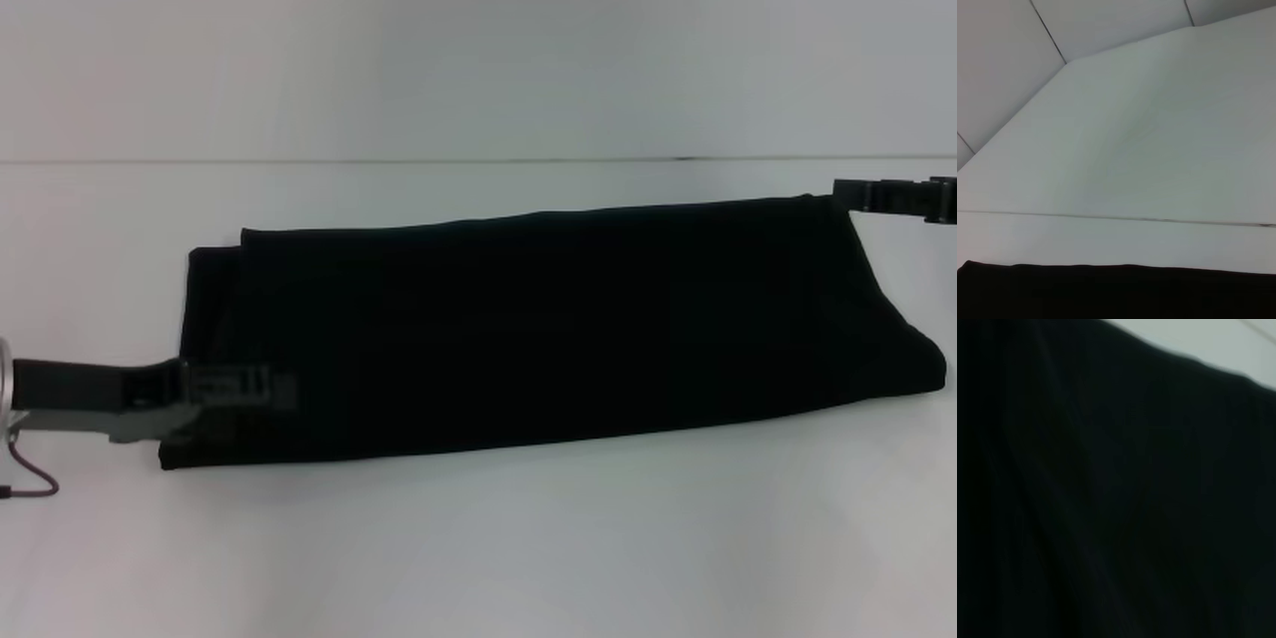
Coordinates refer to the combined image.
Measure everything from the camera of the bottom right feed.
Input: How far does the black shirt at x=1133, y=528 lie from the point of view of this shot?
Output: 26.1 cm
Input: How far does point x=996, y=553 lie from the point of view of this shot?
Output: 20.5 cm
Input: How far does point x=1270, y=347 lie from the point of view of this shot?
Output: 49.4 cm
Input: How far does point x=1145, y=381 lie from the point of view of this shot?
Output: 31.2 cm
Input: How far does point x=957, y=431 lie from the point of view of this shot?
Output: 21.3 cm
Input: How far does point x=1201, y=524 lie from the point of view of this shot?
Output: 30.3 cm
